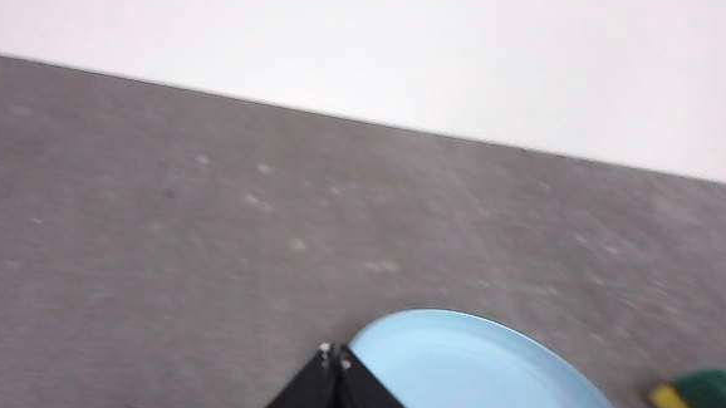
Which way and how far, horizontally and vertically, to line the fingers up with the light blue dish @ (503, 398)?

right 121 mm, down 173 mm

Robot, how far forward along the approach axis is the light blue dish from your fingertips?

about 233 mm

